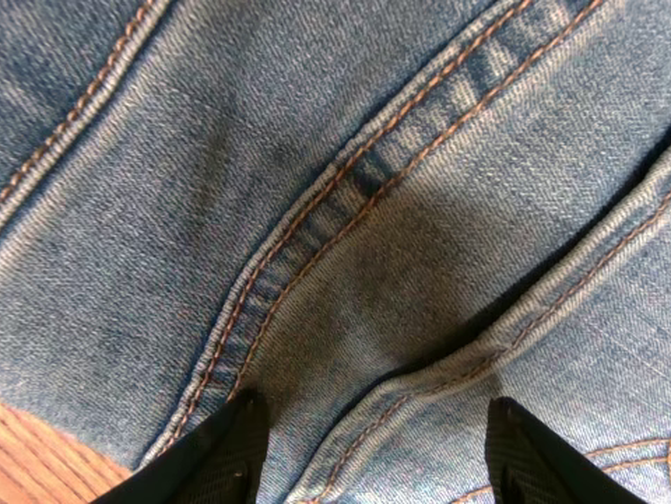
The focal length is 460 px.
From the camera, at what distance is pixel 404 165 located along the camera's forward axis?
0.089 m

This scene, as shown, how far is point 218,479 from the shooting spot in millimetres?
71

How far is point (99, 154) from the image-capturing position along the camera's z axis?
0.084m

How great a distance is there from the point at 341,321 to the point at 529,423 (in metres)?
0.043

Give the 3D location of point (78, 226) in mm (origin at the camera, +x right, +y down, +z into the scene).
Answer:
(-47, -5, 88)

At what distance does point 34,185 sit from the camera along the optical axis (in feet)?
0.277

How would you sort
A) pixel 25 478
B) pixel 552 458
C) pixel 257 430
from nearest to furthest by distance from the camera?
1. pixel 552 458
2. pixel 257 430
3. pixel 25 478

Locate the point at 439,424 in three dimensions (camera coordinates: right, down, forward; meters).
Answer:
(0.025, 0.042, 0.108)

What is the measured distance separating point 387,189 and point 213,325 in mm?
46

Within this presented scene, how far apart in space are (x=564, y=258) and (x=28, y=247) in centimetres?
10.9

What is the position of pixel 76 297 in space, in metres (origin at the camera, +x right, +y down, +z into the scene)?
(-0.050, 0.009, 0.093)

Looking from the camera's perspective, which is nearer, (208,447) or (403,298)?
(208,447)

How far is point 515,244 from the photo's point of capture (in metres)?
0.096

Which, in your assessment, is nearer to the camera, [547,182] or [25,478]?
[547,182]

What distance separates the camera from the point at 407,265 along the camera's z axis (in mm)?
96

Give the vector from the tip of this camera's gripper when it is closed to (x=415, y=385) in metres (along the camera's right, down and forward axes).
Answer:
(0.010, -0.003, 0.009)

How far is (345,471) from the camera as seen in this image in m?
0.110

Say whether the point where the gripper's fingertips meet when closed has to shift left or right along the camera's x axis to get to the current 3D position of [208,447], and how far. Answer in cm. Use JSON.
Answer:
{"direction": "left", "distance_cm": 2.7}

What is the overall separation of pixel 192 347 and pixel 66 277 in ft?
0.088

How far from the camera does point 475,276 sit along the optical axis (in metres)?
0.097

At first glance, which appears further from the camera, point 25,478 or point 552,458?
point 25,478

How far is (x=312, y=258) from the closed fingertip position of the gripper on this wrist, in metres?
0.035

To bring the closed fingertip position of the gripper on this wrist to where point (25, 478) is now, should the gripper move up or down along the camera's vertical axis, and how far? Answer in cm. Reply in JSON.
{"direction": "down", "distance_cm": 4.3}

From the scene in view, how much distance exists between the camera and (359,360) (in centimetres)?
10.2

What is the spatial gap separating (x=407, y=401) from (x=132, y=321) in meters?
0.062

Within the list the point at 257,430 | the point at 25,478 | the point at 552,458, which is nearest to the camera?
the point at 552,458

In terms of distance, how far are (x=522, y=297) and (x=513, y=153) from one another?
0.033 metres
